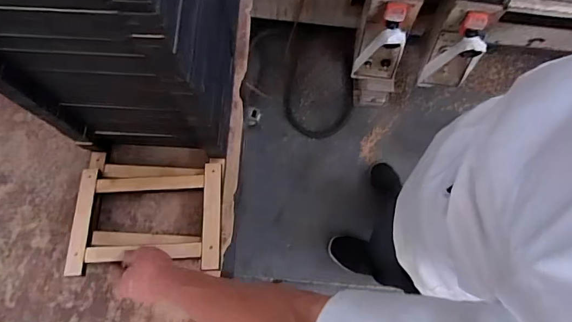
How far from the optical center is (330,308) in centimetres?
30.4

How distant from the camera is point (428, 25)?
145.7 centimetres

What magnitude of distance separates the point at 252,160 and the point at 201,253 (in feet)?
2.62

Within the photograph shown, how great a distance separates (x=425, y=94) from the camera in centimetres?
153.2

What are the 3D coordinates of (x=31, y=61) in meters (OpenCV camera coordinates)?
(-0.264, -0.103, 0.437)

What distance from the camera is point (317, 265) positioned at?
138.1 cm

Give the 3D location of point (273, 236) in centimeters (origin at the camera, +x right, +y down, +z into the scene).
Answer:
(-4.1, 25.3, 139.0)

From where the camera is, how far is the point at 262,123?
1.46 metres

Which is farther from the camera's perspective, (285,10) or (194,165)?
(285,10)

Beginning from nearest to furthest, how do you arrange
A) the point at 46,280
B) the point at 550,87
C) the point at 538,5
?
1. the point at 550,87
2. the point at 46,280
3. the point at 538,5

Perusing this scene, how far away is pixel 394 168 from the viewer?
1.46m

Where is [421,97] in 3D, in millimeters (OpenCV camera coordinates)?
(492, -231, 1532)

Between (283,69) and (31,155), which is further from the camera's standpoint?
(283,69)

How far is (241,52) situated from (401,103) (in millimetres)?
897

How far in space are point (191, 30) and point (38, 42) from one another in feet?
0.48

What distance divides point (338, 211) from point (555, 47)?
0.97 metres

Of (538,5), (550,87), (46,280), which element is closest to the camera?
(550,87)

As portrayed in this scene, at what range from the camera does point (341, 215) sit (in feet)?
4.64

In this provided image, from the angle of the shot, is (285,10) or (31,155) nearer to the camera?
(31,155)

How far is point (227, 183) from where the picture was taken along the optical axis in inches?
28.61

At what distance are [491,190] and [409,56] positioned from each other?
1.28m

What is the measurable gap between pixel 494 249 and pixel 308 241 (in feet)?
3.61

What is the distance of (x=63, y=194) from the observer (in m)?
0.72
